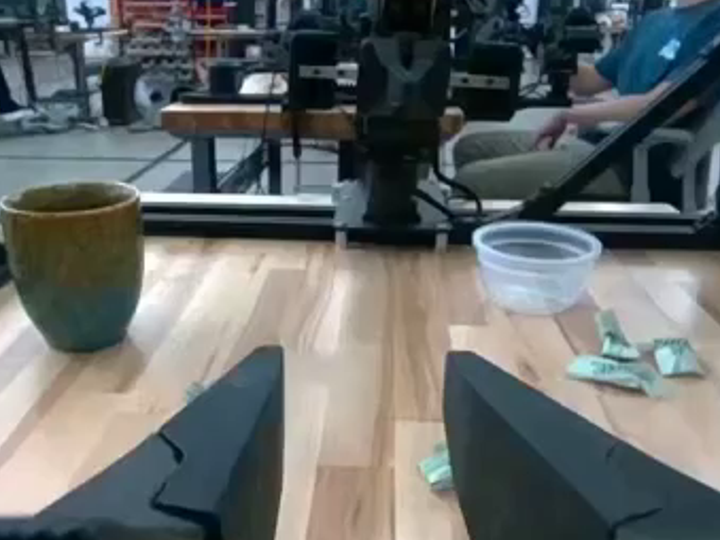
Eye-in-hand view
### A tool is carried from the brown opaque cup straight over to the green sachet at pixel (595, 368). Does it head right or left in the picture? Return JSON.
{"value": "right"}

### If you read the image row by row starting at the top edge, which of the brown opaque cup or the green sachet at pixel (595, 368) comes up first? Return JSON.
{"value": "the brown opaque cup"}

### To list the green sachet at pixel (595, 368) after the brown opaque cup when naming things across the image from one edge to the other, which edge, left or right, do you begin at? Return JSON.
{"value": "left"}

